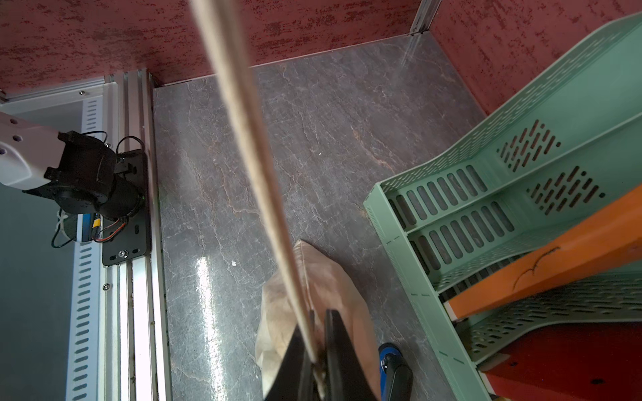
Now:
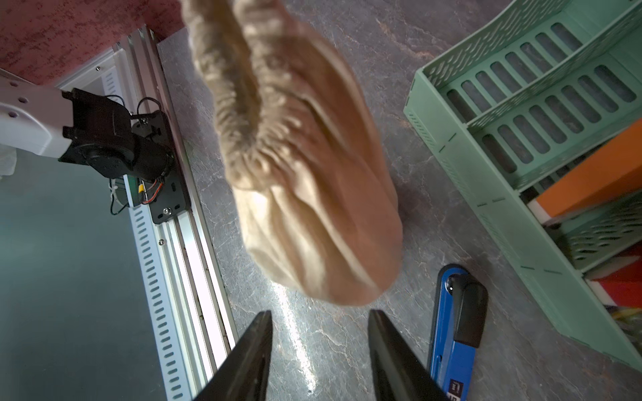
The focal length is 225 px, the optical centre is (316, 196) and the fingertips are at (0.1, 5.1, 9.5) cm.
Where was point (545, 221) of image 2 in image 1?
[453, 320]
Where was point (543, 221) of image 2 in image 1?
[453, 319]
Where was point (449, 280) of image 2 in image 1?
[385, 359]
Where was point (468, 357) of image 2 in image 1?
out of view
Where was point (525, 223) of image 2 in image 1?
[441, 318]
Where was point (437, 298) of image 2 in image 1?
[374, 373]
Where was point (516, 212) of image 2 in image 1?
[436, 308]
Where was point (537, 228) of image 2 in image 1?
[448, 324]
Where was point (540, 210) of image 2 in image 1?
[451, 310]
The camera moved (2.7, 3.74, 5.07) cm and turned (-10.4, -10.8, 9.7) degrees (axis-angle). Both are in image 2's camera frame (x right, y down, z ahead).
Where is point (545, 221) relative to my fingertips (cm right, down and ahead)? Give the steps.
Same point in image 1: (453, 320)
Lens distortion: small, but non-square pixels can throw off triangulation
Estimated depth ≈ 21.4 cm
Right of the camera = (x − centre x) × depth ÷ focal length = (545 − 316) × 21.4 ÷ 225 = 21.8 cm
Down from the camera = (y − centre y) × depth ÷ focal length = (221 − 196) × 21.4 ÷ 225 = 2.4 cm
Offset = (right, down, depth) − fingertips = (21.8, 2.4, 21.4) − (0.1, 5.1, 9.5) = (21.7, -2.7, 11.9) cm
Would closing now pinch that exact spot? no
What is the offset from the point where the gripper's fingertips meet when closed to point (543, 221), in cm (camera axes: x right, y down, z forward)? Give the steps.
Same point in image 1: (453, 319)
Lens distortion: small, but non-square pixels can throw off triangulation
Estimated depth ≈ 21.4 cm
Right of the camera = (x − centre x) × depth ÷ focal length = (543 − 316) × 21.4 ÷ 225 = 21.6 cm
Down from the camera = (y − centre y) × depth ÷ focal length = (221 − 196) × 21.4 ÷ 225 = 2.4 cm
Offset = (right, down, depth) − fingertips = (21.6, 2.4, 21.4) − (0.1, 5.1, 9.5) = (21.5, -2.7, 11.9) cm
Would closing now pinch that exact spot? no
